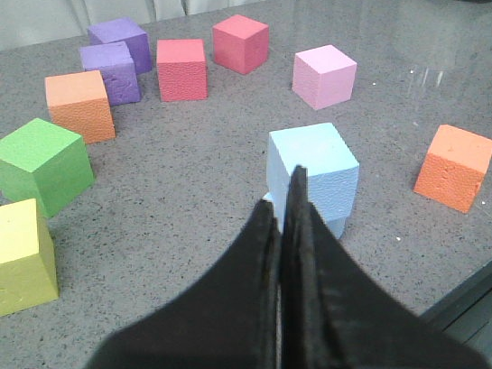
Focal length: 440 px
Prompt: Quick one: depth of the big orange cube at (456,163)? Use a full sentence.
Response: The camera is separated from the big orange cube at (456,163) by 44.7 cm.

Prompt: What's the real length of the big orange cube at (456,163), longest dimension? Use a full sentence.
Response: In the real world, the longest dimension of the big orange cube at (456,163) is about 8.3 cm.

